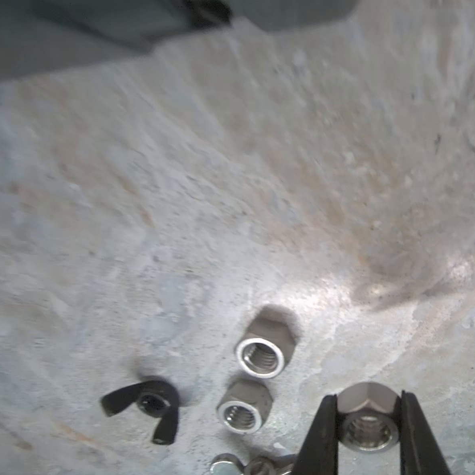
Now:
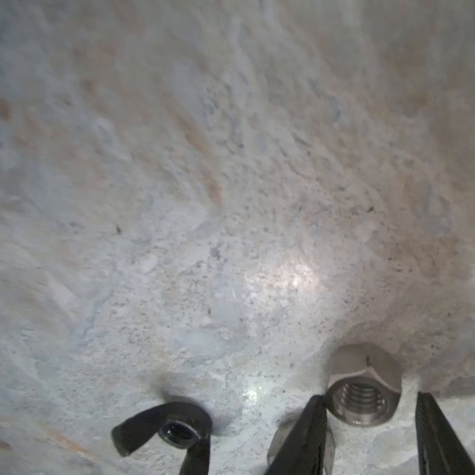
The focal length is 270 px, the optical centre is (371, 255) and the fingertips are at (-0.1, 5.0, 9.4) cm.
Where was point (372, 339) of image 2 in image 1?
[272, 305]
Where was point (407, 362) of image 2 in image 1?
[301, 318]
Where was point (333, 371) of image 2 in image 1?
[250, 335]
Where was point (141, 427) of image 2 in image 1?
[120, 396]
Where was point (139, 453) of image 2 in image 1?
[129, 432]
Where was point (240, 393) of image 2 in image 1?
[194, 365]
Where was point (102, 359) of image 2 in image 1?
[93, 353]
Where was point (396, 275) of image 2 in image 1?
[273, 254]
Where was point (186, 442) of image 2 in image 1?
[160, 412]
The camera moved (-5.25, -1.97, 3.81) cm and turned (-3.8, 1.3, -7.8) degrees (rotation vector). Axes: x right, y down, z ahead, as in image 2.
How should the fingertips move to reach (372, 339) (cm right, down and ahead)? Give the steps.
Same point in image 1: (272, 305)
Lens distortion: small
Corrected for the turn = (272, 305) rotated by (3.8, -1.3, 7.8) degrees = (261, 273)
Shift in x = 261 - 372 = -111 px
Pixels from centre = 261 - 371 = -110 px
Depth = (focal length * move right - pixels from centre * move ahead) / shift = (270 * (-5.25) - (-110) * 3.81) / (-111) = (-1417.5 - (-419.1)) / (-111) = -998.4 / (-111) = 9.0 cm
Right of the camera: about 0.1 cm
Down from the camera: about 2.6 cm
Offset = (right, down, depth) - fingertips = (0.1, 2.6, 9.0) - (-0.1, 5.0, 9.4) = (0.2, -2.4, -0.4) cm
Between the fingers? no
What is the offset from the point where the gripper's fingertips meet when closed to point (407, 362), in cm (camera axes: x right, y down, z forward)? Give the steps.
Same point in image 1: (301, 318)
Lens distortion: small
Corrected for the turn = (301, 318) rotated by (3.8, -1.3, 7.8) degrees = (289, 289)
Shift in x = 289 - 407 = -118 px
Pixels from centre = 289 - 371 = -82 px
Depth = (focal length * move right - pixels from centre * move ahead) / shift = (270 * (-5.25) - (-82) * 3.81) / (-118) = (-1417.5 - (-312.42)) / (-118) = -1105.08 / (-118) = 9.4 cm
Right of the camera: about 1.3 cm
Down from the camera: about 3.5 cm
Offset = (right, down, depth) - fingertips = (1.3, 3.5, 9.4) - (-0.1, 5.0, 9.4) = (1.4, -1.5, 0.0) cm
Between the fingers? maybe
